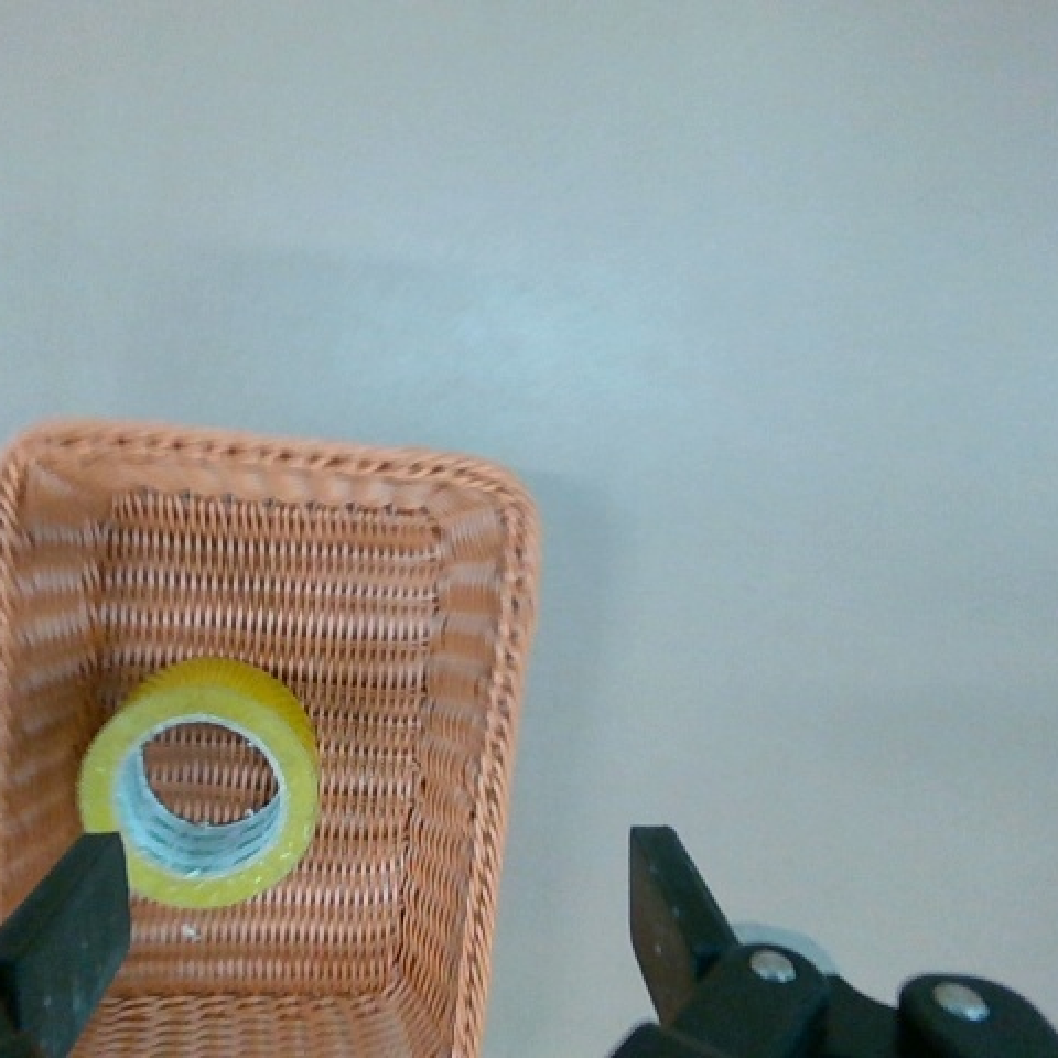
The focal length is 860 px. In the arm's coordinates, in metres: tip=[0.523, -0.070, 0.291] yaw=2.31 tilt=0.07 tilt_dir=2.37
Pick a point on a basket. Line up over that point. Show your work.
Basket: at (369, 574)
Where the gripper would land: (369, 589)
Error right in the picture ≈ 0.000 m
Error up in the picture ≈ 0.008 m
Picture right, in the arm's axes = (cos(yaw), sin(yaw)) = (cos(2.31), sin(2.31)) = (-0.674, 0.739)
Picture up, in the arm's axes = (-sin(yaw), cos(yaw)) = (-0.739, -0.674)
Move = error right · picture right + error up · picture up = 0.000 · (-0.674, 0.739) + 0.008 · (-0.739, -0.674) = (-0.006, -0.005) m
Target = tip + move = (0.523, -0.070) + (-0.006, -0.005) = (0.517, -0.075) m
Distance to move = √((-0.006)² + (-0.005)²) = 0.008 m
Already lined up (within 0.02 m)? 0.008 < 0.02, so yes
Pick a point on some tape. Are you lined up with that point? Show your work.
Tape: at (188, 865)
Where the gripper would land: (369, 589)
Error right in the picture ≈ -0.089 m
Error up in the picture ≈ -0.127 m
Picture right, in the arm's axes = (cos(yaw), sin(yaw)) = (cos(2.31), sin(2.31)) = (-0.674, 0.739)
Picture up, in the arm's axes = (-sin(yaw), cos(yaw)) = (-0.739, -0.674)
Move = error right · picture right + error up · picture up = -0.089 · (-0.674, 0.739) + (-0.127) · (-0.739, -0.674) = (0.154, 0.020) m
Target = tip + move = (0.523, -0.070) + (0.154, 0.020) = (0.677, -0.050) m
Distance to move = √(0.154² + 0.020²) = 0.155 m
Lined up (within 0.02 m)? 0.155 ≥ 0.02, so no
